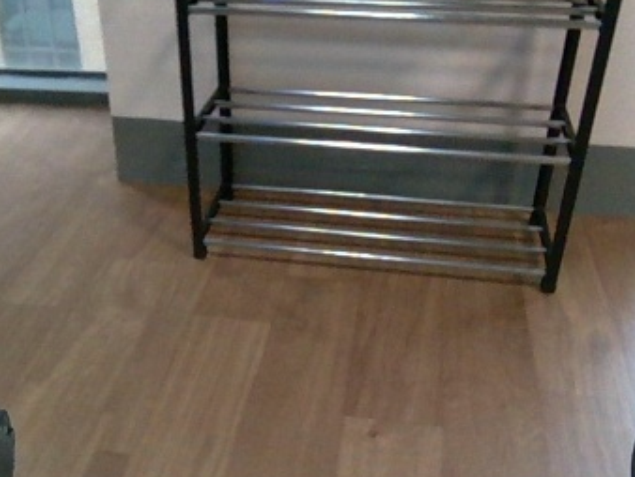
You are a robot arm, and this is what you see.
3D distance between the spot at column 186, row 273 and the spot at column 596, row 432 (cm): 57.2
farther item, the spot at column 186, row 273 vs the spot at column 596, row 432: spot at column 186, row 273
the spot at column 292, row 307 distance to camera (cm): 99.7
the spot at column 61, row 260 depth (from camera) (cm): 109.3
